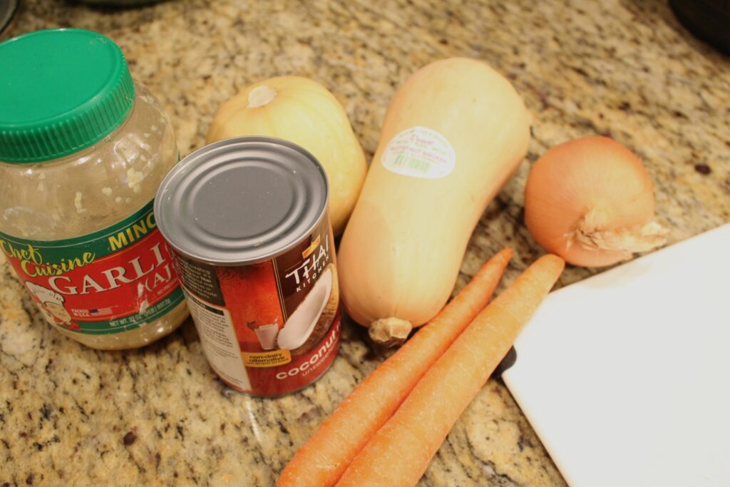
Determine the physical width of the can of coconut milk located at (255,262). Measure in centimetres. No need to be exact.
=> 7cm
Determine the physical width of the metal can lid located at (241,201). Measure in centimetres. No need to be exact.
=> 8cm
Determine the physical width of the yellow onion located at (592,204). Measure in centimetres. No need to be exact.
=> 7cm
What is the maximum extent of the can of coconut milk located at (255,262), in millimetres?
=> 123mm
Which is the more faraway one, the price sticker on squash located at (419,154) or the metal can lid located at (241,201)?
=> the price sticker on squash
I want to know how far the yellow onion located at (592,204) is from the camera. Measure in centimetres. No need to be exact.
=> 51cm
